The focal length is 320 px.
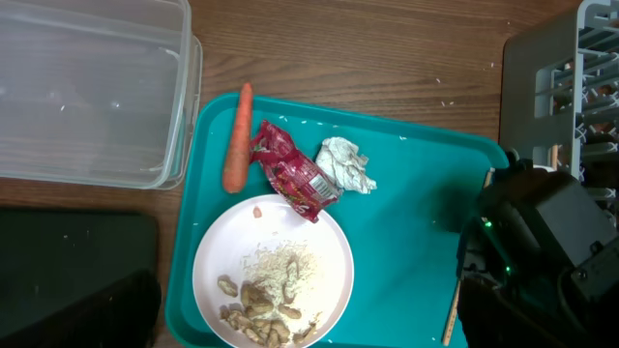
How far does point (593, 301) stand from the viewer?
194mm

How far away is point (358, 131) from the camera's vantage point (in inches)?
16.05

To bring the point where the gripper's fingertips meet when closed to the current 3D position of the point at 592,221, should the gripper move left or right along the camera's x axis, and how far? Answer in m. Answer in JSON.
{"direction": "right", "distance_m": 0.180}

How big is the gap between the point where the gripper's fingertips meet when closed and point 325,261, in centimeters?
29.9

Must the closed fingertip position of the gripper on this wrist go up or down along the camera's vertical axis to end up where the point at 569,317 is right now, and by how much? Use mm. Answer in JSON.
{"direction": "down", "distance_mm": 60}

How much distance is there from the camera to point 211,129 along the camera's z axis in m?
0.379

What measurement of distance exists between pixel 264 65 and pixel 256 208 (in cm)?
18.0

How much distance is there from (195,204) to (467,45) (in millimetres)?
425

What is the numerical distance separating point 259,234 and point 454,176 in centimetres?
26.9

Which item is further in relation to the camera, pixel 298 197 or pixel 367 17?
pixel 367 17

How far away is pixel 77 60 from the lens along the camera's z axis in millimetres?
361

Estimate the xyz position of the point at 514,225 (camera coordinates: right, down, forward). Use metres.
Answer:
(0.143, 0.036, 0.219)

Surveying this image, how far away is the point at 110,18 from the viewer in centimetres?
35.9

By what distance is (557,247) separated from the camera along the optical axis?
7.90 inches

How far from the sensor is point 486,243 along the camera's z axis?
1.017 feet

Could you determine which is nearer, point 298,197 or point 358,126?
point 298,197

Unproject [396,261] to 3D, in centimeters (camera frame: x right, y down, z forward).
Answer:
(11.1, 11.2, 40.5)

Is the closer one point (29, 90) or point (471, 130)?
point (29, 90)

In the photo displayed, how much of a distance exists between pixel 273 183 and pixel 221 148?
8.2 centimetres

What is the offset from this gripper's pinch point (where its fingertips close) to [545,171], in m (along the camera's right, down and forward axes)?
(0.168, -0.036, 0.126)

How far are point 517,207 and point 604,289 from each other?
6.7 centimetres

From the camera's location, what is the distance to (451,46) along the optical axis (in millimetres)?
437

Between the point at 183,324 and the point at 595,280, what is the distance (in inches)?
14.95

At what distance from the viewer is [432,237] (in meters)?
0.414

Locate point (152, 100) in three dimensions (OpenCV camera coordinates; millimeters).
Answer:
(-187, -89, 371)
